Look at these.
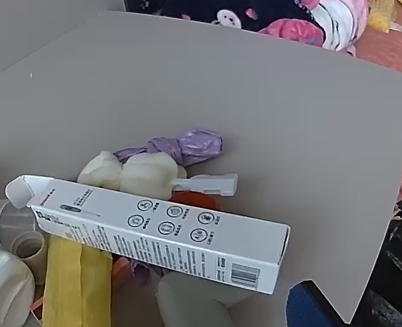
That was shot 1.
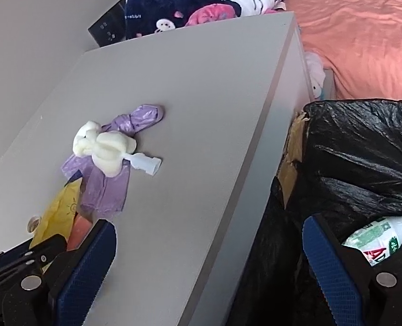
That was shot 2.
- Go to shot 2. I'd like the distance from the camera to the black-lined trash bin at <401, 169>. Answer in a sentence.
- From where the picture was taken, the black-lined trash bin at <401, 169> is about 36.8cm away.
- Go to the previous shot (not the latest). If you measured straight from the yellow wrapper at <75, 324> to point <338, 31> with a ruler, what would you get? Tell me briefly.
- From the yellow wrapper at <75, 324> to point <338, 31> it is 81.0cm.
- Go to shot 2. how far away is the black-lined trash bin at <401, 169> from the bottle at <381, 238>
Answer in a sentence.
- The estimated distance from the black-lined trash bin at <401, 169> to the bottle at <381, 238> is 10.9cm.
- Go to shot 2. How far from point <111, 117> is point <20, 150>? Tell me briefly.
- The 3D distance between point <20, 150> and point <111, 117> comes to 22.7cm.
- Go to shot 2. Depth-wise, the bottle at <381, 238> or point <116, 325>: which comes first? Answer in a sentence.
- Of point <116, 325> and the bottle at <381, 238>, the one nearer the lens is point <116, 325>.
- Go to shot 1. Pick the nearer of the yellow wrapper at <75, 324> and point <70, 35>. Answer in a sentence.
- Between the yellow wrapper at <75, 324> and point <70, 35>, the one more in the foreground is the yellow wrapper at <75, 324>.
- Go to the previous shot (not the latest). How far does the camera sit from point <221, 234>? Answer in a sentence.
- Seen from the camera, point <221, 234> lies at a depth of 18.4cm.
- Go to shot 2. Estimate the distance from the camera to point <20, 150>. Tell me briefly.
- Measured from the camera, point <20, 150> is 46.4cm away.
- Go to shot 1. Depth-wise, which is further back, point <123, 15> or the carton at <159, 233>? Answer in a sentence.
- Comparing how far point <123, 15> and the carton at <159, 233> are from the camera, the farther is point <123, 15>.
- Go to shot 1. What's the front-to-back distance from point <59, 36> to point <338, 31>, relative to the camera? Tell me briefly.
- With point <59, 36> set to zero depth, point <338, 31> sits at 24.7cm.
